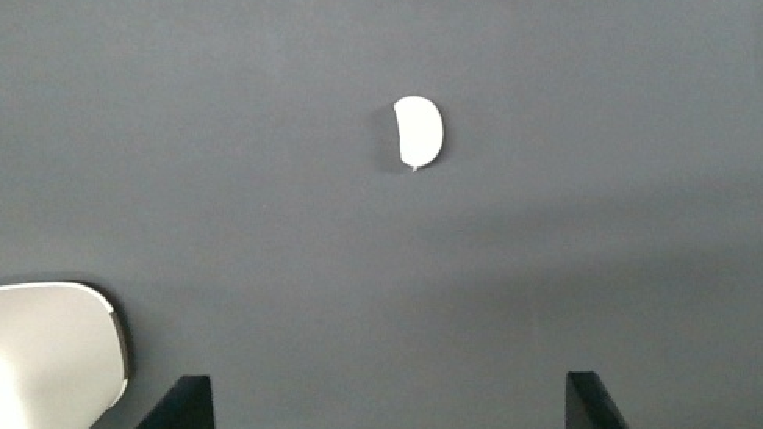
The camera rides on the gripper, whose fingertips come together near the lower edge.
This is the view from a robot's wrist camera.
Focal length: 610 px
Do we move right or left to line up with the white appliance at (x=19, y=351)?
Left.
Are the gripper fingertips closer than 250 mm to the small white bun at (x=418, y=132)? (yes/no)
No.
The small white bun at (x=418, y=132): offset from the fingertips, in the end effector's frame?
Left 1 mm; up 74 mm; forward 390 mm.
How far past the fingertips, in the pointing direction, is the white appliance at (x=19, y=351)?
279 mm.
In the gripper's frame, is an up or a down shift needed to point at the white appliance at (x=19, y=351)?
Down.
